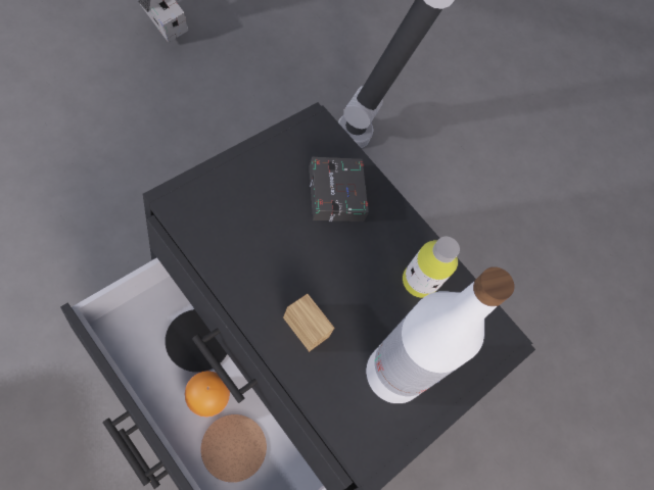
Looking through the camera, the block near 308,322 is about 0.760 m away.
Looking at pixel 512,397 and the box near 338,189, what sits nearer the lens is the box near 338,189.
The depth of pixel 459,472 is 1.231 m.
The distance from the camera to the coaster near 184,344 is 0.982 m.
Seen from the camera, pixel 470,153 lies further off than the bottle near 435,338 by about 0.988 m.
Checking pixel 361,70 against pixel 481,311, the one with less depth is pixel 481,311.
